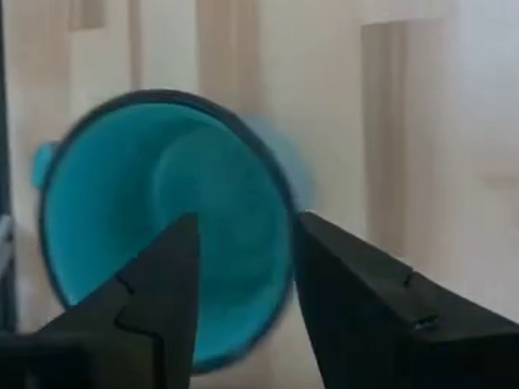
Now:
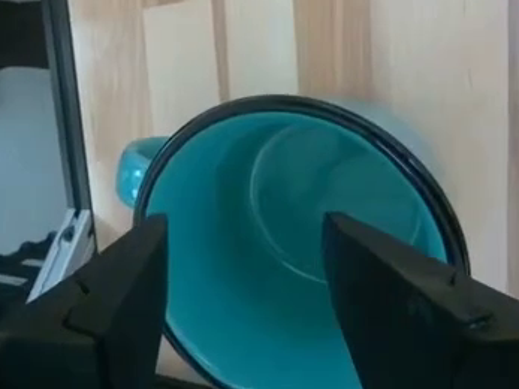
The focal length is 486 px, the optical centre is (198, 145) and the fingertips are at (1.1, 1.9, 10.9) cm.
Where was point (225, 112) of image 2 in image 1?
[129, 100]
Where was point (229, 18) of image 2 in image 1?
[143, 43]
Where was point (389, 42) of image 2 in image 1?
[273, 67]
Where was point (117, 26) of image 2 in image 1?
[45, 48]
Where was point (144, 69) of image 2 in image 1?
[68, 86]
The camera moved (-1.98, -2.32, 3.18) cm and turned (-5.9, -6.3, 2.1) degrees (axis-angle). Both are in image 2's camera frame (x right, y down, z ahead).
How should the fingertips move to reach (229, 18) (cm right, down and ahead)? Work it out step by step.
Match in image 1: (143, 43)
Lens distortion: small
Corrected for the turn = (143, 43) rotated by (5.9, 6.3, -2.1) degrees = (191, -9)
Parallax in x = 191 - 229 = -38 px
Pixels from centre = 191 - 198 = -7 px
Depth = (focal length * move right - pixels from centre * move ahead) / parallax = (486 * (-1.98) - (-7) * 3.18) / (-38) = (-962.28 - (-22.26)) / (-38) = -940.02 / (-38) = 24.7 cm
Right of the camera = (x - centre x) * depth / focal length = (229 - 198) * 24.7 / 486 = 1.6 cm
Down from the camera = (y - centre y) * depth / focal length = (18 - 145) * 24.7 / 486 = -6.5 cm
Offset = (right, down, depth) - fingertips = (1.6, -6.5, 24.7) - (1.1, 1.9, 10.9) = (0.5, -8.4, 13.8) cm
Is that point where the fingertips would close? no
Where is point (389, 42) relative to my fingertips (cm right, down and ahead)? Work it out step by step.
Match in image 1: (273, 67)
Lens distortion: small
Corrected for the turn = (273, 67) rotated by (5.9, 6.3, -2.1) degrees = (327, 8)
Parallax in x = 327 - 389 = -62 px
Pixels from centre = 327 - 198 = 129 px
Depth = (focal length * move right - pixels from centre * move ahead) / parallax = (486 * (-1.98) - 129 * 3.18) / (-62) = (-962.28 - 410.22) / (-62) = -1372.5 / (-62) = 22.1 cm
Right of the camera = (x - centre x) * depth / focal length = (389 - 198) * 22.1 / 486 = 8.7 cm
Down from the camera = (y - centre y) * depth / focal length = (42 - 145) * 22.1 / 486 = -4.7 cm
Offset = (right, down, depth) - fingertips = (8.7, -4.7, 22.1) - (1.1, 1.9, 10.9) = (7.6, -6.6, 11.2) cm
Is that point where the fingertips would close? no
